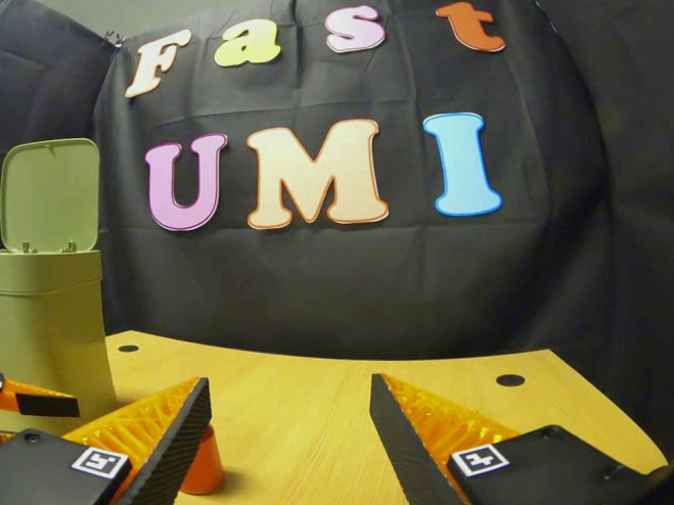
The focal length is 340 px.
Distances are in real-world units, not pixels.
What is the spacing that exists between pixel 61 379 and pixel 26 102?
116.9cm

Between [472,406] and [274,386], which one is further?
[274,386]

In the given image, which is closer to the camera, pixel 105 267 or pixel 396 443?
pixel 396 443

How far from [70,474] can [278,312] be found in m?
0.810

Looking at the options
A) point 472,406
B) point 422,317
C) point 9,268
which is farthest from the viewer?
point 422,317

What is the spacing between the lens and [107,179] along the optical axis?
0.959 meters

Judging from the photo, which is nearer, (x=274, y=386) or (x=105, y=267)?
(x=274, y=386)

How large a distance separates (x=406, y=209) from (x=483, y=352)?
1.477 ft

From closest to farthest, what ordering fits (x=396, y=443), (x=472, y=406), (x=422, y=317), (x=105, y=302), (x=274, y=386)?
1. (x=396, y=443)
2. (x=472, y=406)
3. (x=274, y=386)
4. (x=422, y=317)
5. (x=105, y=302)

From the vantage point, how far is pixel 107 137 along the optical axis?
0.957 m

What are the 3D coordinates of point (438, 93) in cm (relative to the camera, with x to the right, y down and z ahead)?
(29.9, -49.8, 81.4)

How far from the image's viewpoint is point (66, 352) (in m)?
0.250

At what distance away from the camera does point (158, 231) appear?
91.5 centimetres

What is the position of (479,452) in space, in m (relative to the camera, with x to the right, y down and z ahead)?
(0.043, 0.062, 0.072)

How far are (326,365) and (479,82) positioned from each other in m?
0.949

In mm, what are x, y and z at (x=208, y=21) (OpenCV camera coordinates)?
(-470, -1082, 986)

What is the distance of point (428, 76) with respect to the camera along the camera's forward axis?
82.3 centimetres

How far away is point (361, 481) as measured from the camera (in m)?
0.287

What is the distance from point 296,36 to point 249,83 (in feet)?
0.853

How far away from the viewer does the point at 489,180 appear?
77.6cm

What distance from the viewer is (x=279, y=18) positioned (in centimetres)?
92.3

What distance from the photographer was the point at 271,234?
85.2 centimetres

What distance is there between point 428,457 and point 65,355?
354 mm
